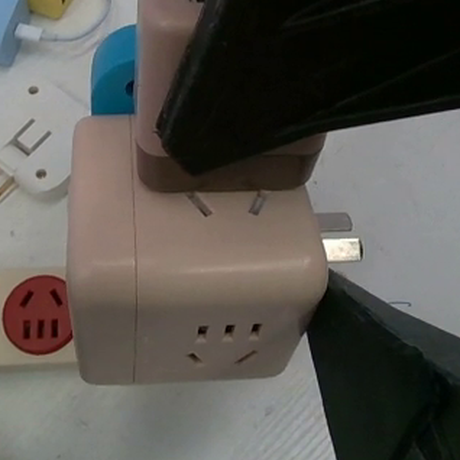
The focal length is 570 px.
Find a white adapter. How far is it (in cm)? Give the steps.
Position in the image: (23, 136)
Edge pixels: (10, 193), (42, 80)
Apparent size = sqrt((42 - 10)**2 + (193 - 80)**2) = 117 px
Physical size ~ 6.8 cm
Depth = focal length * physical size / apparent size = 570 * 6.8 / 117 = 33.1 cm
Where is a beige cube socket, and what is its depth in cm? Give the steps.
Position in the image: (193, 287)
Edge pixels: (68, 250), (323, 250)
Apparent size = 323 - 68 = 255 px
Physical size ~ 5.4 cm
Depth = focal length * physical size / apparent size = 570 * 5.4 / 255 = 12.1 cm
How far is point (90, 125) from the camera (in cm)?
14.3
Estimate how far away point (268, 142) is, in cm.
10.7
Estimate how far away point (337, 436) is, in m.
0.121
